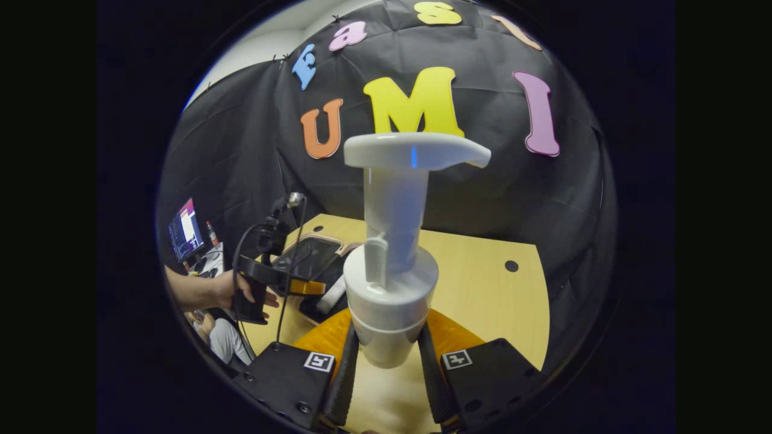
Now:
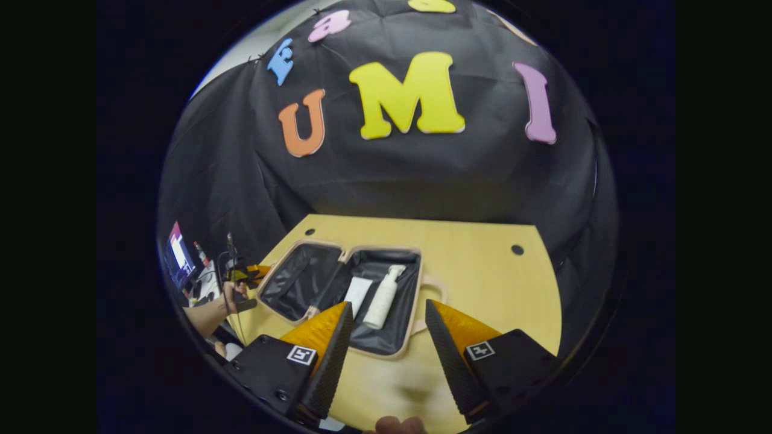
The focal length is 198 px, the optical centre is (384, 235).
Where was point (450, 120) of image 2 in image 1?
[450, 134]
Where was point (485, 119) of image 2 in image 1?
[484, 131]
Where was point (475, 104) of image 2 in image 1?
[475, 117]
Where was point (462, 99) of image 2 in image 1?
[462, 113]
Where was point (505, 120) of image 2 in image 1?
[504, 133]
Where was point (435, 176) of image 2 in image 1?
[435, 186]
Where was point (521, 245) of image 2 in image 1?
[516, 262]
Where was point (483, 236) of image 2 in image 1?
[476, 248]
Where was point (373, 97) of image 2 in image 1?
[383, 110]
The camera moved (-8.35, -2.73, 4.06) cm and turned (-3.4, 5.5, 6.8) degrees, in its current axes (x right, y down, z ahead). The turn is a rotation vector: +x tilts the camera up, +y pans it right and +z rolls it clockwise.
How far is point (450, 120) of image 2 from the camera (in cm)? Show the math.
Match in image 1: (450, 134)
Lens distortion: too large to triangulate
Estimated depth ~ 50.5 cm
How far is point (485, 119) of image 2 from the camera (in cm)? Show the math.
Match in image 1: (484, 131)
Lens distortion: too large to triangulate
Estimated depth ~ 46.0 cm
